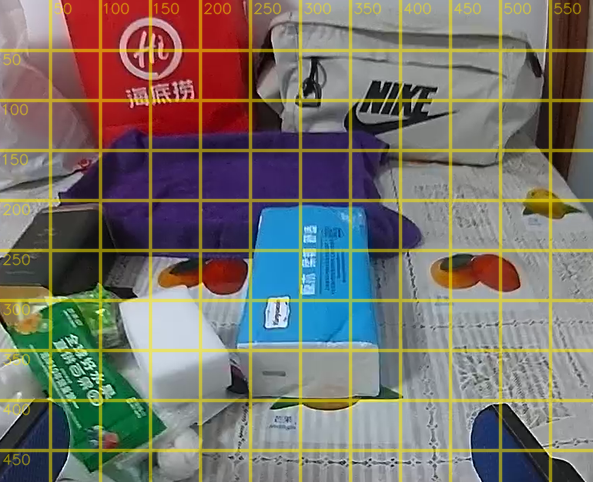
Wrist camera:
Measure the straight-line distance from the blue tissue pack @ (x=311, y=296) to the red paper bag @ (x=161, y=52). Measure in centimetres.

~42.5cm

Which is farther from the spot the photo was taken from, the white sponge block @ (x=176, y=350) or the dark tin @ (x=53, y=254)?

Probably the dark tin.

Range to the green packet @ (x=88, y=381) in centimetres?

Maybe 26.6cm.

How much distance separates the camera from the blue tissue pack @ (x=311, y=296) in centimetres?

30.4cm from the camera.

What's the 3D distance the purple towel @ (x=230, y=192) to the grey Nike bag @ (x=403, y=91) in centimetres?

Somewhere around 24.1cm.

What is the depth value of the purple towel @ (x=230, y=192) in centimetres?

53.5cm.

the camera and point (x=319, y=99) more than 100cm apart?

no

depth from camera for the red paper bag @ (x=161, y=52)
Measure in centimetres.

It's about 56.5cm away.

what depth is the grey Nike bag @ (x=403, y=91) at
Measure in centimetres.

The grey Nike bag @ (x=403, y=91) sits about 54.3cm away.

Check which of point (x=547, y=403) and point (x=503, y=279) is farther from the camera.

Farther: point (x=503, y=279)

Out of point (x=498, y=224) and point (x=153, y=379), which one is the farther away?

Point (x=498, y=224) is further.

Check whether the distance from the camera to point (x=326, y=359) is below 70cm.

yes

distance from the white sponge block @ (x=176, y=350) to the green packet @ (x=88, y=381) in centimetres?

6.4cm

